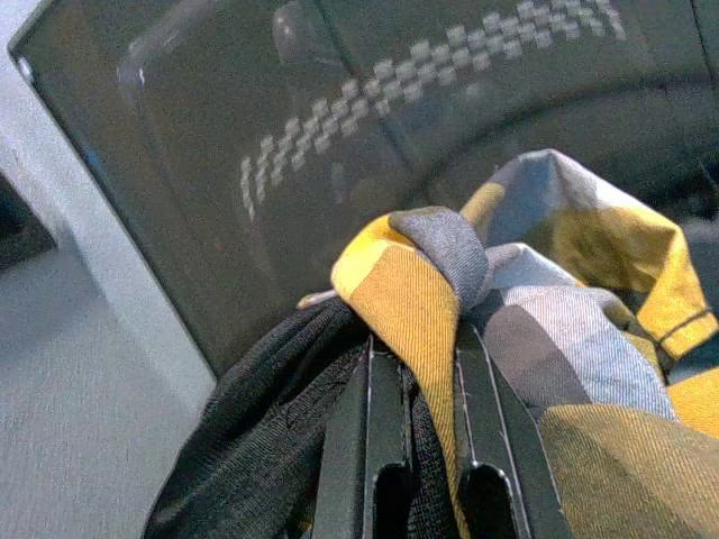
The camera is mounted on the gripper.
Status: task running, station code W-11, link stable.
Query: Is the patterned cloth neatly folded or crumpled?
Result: Crumpled
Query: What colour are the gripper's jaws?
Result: Black
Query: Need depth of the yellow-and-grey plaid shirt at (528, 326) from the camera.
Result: 114 mm
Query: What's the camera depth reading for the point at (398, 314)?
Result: 91 mm
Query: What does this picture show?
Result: A gripper's dark jaws are at a bunched-up yellow, grey and white patterned cloth beside black fabric, in front of a dark, shiny surface with a checkered pattern.
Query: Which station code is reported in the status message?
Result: W-11
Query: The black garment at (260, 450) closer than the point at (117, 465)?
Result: yes
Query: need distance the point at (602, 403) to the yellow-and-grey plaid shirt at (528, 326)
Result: 24 mm
